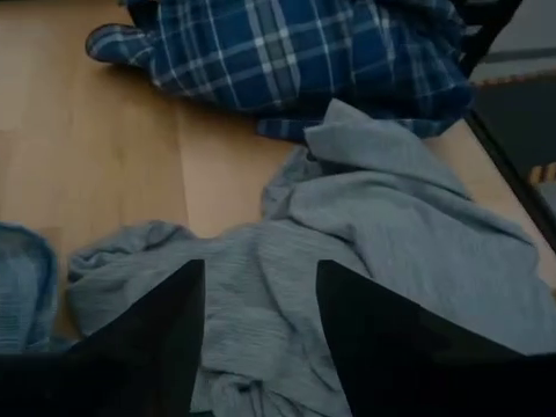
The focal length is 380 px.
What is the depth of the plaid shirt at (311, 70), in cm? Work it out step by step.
True size ~ 23.2 cm
Edge pixels: (146, 70), (459, 70)
Size in pixels = 459 - 146 = 313 px
Distance from the camera = focal length * true size / size in pixels = 380 * 23.2 / 313 = 28.2 cm
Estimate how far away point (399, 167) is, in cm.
22.4
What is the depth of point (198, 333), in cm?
9.3
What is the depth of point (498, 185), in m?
0.286
